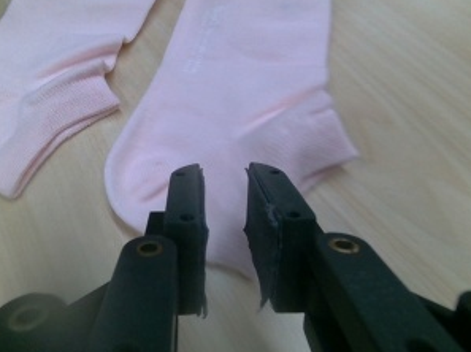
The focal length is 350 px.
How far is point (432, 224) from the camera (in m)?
0.131
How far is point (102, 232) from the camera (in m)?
0.136
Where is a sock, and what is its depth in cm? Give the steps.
Location: (233, 110)
Edge pixels: (158, 70), (341, 161)
Size in the image = √((341 − 158)² + (161 − 70)²) = 204 px
Physical size ≈ 9.7 cm
Distance = focal length × physical size ÷ size in the image = 350 × 9.7 ÷ 204 = 16.6 cm
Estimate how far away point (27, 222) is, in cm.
13.9
